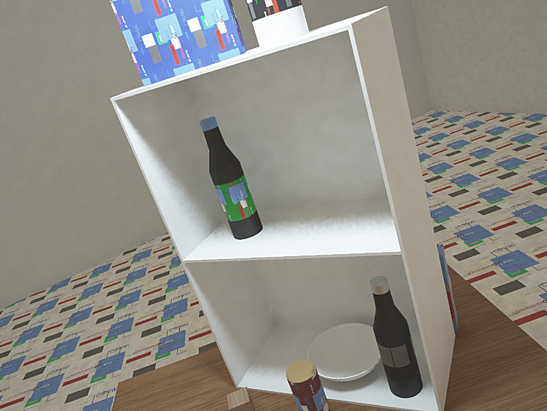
1. which is deeper the bottle located at [230, 183] or the point at [279, 322]
the point at [279, 322]
2. Of the two, the block located at [241, 401] and the point at [254, 294], which one is farther back?
the point at [254, 294]
3. checking depth order, the point at [450, 347] or the point at [299, 335] nearer the camera?
the point at [450, 347]
4. From the camera's point of view, is the point at [200, 353] or the bowl located at [344, 352] farther away?
the point at [200, 353]
5. Distance of the point at [355, 340] from the lens? Give it in inches.
38.5 inches
6. camera to the point at [459, 366] distance pls
Give it in inches.
33.6 inches
7. In three-dimensional space, how far apart are the bottle located at [230, 183] and the bowl located at [344, 352]? Give it in inches.
17.3 inches
